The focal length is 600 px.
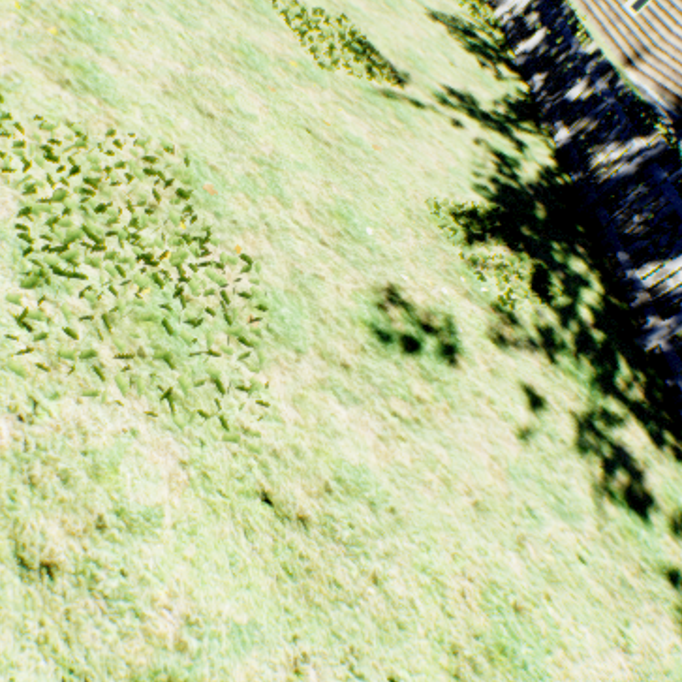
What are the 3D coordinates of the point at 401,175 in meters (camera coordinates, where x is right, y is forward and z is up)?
(0.62, 6.60, 1.82)

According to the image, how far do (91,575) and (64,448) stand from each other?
599mm

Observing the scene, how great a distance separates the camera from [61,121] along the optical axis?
3903 millimetres

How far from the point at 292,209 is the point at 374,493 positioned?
2.44m

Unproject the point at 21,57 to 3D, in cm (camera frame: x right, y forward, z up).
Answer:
(-246, 412, 219)

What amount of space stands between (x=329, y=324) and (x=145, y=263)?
1.45m

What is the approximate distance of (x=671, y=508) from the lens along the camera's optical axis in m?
5.79

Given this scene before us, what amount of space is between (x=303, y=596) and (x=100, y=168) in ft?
9.79

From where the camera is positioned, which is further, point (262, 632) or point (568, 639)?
point (568, 639)

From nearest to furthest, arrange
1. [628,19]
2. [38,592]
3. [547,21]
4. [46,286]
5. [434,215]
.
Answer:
[38,592] < [46,286] < [434,215] < [547,21] < [628,19]

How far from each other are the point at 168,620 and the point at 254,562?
0.54 metres

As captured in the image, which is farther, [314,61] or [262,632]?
[314,61]

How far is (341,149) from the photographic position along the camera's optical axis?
6.18 metres

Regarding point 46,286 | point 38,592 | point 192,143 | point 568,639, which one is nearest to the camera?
point 38,592

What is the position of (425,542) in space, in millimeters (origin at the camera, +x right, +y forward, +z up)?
(469, 3902, -1189)

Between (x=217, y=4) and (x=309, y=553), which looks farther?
(x=217, y=4)

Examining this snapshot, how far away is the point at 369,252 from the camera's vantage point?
5364mm

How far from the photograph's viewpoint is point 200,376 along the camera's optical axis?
3532 mm

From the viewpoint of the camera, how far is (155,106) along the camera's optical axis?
4.75 m

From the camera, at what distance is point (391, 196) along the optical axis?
6207mm

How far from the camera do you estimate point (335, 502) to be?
364cm

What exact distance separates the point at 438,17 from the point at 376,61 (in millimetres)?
4138

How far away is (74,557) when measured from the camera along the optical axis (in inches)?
102
